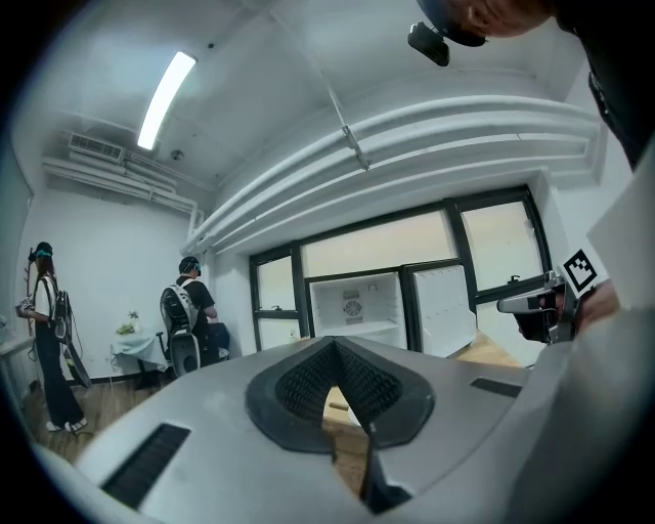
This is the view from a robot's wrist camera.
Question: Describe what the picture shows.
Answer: A fisheye view from a gripper shows a white room with exposed pipes, black-framed windows and an open fridge, with two people wearing backpacks on the left and another person close by on the right.

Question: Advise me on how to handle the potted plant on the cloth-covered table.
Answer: Lift it gently from its base with a steady grip, keeping it upright and avoiding the leaves.

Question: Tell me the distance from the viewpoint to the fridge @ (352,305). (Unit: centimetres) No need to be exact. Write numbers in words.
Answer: Eighty-one centimetres

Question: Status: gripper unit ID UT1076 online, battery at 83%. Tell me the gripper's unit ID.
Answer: The gripper's unit ID is UT1076.

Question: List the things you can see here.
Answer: There are people wearing headgear and backpacks, a small open white fridge, black-framed windows, ceiling pipes, a lit ceiling light, a table with a plant, and a black-and-white square marker.

